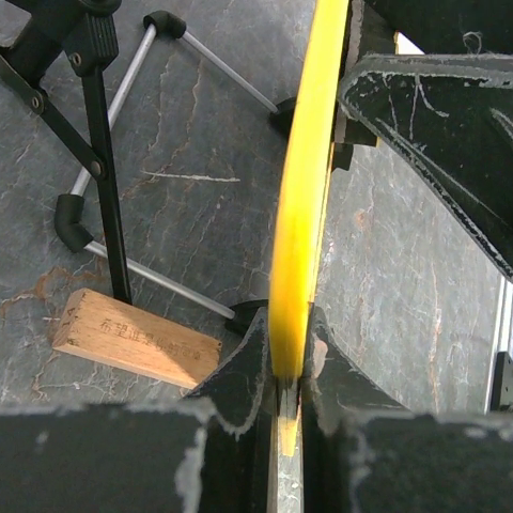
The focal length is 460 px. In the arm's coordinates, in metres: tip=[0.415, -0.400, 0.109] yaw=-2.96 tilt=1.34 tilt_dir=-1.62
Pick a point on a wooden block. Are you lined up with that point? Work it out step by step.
Wooden block: at (136, 337)
Where the gripper would land if it went straight down: (152, 347)
Offset right in the picture ≈ -0.008 m
Offset up in the picture ≈ 0.004 m
Picture right, in the arm's axes = (cos(yaw), sin(yaw)) = (cos(-2.96), sin(-2.96)) = (-0.984, -0.181)
Picture up, in the arm's axes = (-sin(yaw), cos(yaw)) = (0.181, -0.984)
Move = offset right * picture right + offset up * picture up = -0.008 * (-0.984, -0.181) + 0.004 * (0.181, -0.984) = (0.009, -0.002) m
Target = tip + move = (0.415, -0.400) + (0.009, -0.002) = (0.424, -0.402) m
Distance to move = sqrt(0.009^2 + (-0.002)^2) = 0.009 m
Lined up (within 0.02 m)? 0.009 < 0.02, so yes
